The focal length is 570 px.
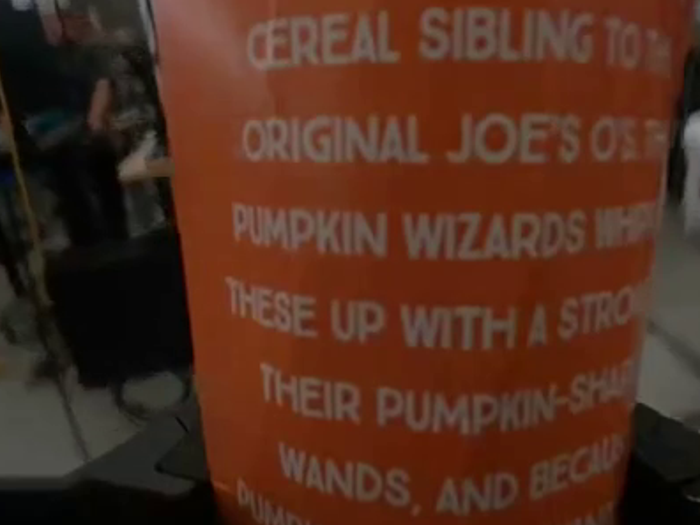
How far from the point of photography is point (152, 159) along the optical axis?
94.16 inches

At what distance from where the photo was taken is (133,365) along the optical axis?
2.32 metres

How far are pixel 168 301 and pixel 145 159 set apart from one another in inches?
24.53

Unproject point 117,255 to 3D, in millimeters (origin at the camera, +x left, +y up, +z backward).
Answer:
(885, 27, -2172)

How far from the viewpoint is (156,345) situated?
2.32 meters

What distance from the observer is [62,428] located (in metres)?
2.13

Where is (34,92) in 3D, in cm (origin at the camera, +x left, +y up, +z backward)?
(127.5, 68.6, -230.4)

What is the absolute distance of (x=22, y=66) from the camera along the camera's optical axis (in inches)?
89.55

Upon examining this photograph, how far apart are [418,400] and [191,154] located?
1.21 inches

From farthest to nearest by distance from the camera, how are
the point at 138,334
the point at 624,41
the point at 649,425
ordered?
the point at 138,334 → the point at 649,425 → the point at 624,41

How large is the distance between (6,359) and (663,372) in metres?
2.86

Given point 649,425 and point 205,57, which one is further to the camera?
point 649,425

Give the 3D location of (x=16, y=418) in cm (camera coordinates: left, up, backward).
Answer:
(130.7, -61.0, -221.3)

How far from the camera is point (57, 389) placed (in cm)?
235.8

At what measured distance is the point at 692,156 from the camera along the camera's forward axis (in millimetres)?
3124

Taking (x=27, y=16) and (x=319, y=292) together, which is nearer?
(x=319, y=292)

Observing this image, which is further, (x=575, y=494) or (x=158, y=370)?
(x=158, y=370)

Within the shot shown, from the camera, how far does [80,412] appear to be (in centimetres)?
221.2

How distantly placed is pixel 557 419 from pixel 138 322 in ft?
7.82

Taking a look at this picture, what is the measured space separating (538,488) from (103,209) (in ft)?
9.05

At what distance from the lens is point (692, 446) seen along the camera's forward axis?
0.216 feet

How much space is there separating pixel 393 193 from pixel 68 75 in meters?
2.68

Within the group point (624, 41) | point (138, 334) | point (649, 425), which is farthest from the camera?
point (138, 334)
